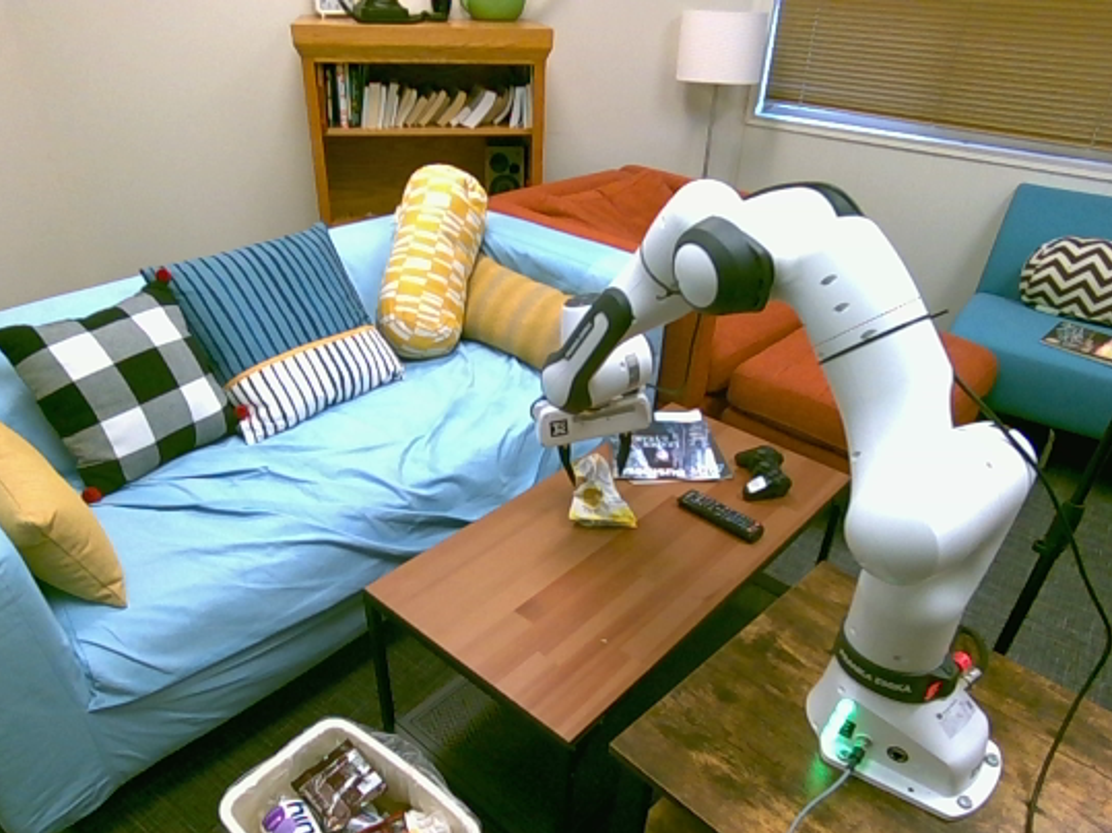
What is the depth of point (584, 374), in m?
1.139
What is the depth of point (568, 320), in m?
1.256
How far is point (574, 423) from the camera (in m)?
1.378
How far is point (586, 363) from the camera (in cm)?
112.9
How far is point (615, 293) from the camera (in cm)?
104.1
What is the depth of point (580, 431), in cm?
138.9
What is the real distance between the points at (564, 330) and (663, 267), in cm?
29.6
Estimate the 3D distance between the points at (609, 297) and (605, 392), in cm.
17.8
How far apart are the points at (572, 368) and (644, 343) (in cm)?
13.2
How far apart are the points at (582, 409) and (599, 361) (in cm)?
10.0
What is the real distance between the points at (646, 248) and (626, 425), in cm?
42.9
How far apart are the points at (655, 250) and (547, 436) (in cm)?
44.4
